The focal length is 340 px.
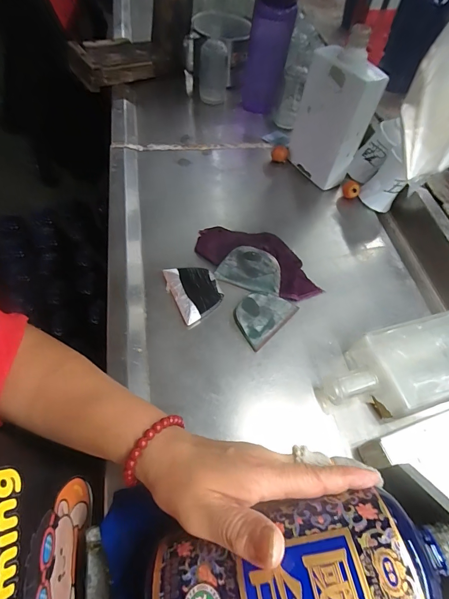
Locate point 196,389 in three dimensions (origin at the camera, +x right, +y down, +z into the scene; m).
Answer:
(-0.030, 0.097, 0.364)

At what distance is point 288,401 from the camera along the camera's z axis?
373 mm

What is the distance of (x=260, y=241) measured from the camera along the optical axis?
0.461m

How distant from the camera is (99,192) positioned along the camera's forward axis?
1.184 m

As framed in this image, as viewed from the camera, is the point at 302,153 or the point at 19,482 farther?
the point at 302,153

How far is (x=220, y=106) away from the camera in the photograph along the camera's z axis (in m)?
0.694

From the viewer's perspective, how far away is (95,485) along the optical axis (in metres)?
0.326

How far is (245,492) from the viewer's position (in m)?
0.209

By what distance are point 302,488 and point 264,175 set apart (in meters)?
0.509

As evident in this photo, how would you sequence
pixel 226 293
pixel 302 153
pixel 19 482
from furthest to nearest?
1. pixel 302 153
2. pixel 226 293
3. pixel 19 482

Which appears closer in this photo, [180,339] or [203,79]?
[180,339]

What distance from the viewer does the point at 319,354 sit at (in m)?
0.401

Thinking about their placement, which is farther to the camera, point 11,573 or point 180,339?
point 180,339

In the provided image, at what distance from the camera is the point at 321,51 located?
47.3 centimetres

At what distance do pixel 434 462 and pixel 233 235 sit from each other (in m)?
0.342

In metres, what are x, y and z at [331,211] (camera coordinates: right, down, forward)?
(0.177, -0.147, 0.559)

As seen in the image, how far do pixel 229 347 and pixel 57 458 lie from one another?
202 millimetres

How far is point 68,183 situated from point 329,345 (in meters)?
1.195

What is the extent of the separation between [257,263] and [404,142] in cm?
20.7

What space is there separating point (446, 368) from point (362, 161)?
0.375m

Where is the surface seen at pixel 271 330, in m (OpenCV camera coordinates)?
(0.057, 0.037, 0.411)

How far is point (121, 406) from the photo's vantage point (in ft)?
0.878

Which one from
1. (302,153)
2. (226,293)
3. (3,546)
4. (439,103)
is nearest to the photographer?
(3,546)
